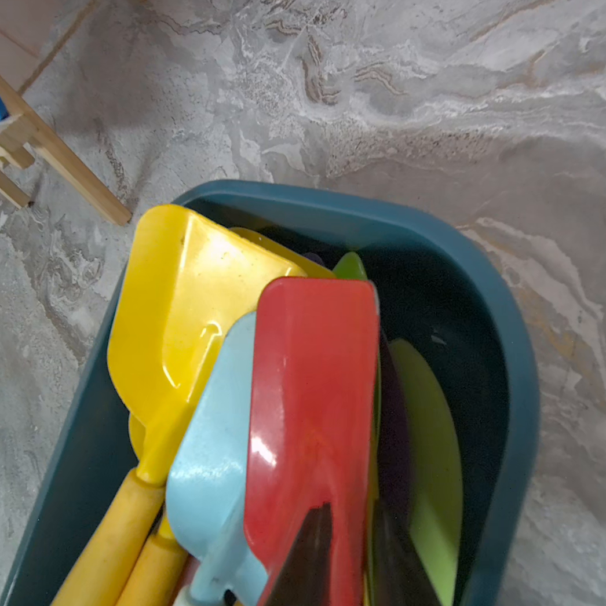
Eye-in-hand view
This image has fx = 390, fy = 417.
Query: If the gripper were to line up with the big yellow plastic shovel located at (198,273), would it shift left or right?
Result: left
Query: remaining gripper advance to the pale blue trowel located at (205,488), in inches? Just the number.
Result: 1.2
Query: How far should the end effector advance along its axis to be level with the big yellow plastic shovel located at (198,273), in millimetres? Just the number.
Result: 73
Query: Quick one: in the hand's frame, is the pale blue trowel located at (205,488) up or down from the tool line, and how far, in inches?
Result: 0.9 down
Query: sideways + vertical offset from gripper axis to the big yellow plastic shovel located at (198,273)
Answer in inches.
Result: 2.4 to the left and 1.3 up
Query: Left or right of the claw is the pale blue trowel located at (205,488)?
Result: left
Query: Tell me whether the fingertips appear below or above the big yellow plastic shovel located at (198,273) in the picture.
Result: below
